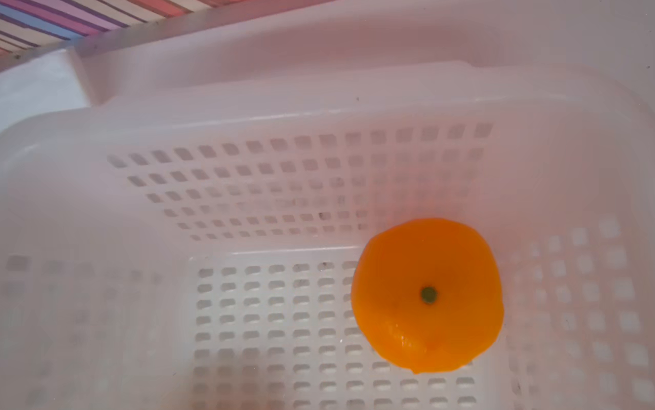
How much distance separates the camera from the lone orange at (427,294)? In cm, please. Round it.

15 cm

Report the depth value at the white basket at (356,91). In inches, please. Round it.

5 in

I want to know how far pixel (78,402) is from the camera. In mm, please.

166 mm

